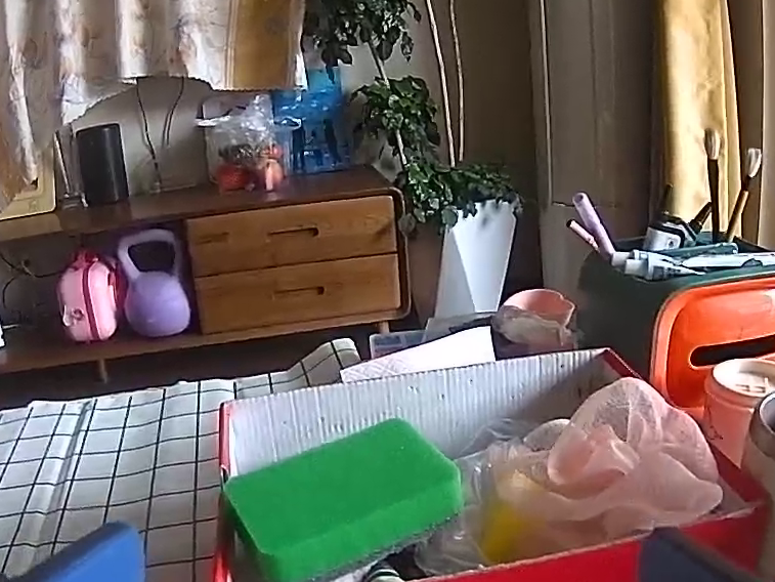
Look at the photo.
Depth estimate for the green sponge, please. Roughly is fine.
Approximately 35 cm.
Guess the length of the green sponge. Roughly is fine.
Approximately 11 cm.
